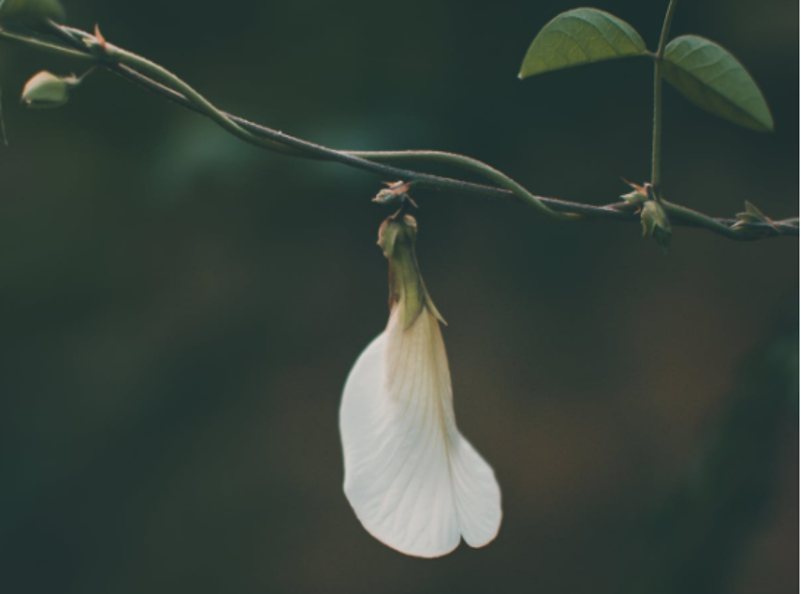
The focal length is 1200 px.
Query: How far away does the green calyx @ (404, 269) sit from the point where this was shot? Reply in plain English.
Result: In this image, the depth of the green calyx @ (404, 269) is roughly 22.0 centimeters.
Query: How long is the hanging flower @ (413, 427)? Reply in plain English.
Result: The span of the hanging flower @ (413, 427) along its longest direction is 6.0 centimeters.
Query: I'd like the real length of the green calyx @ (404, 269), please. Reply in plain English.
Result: The true length of the green calyx @ (404, 269), not its pixel size, is 2.0 centimeters.
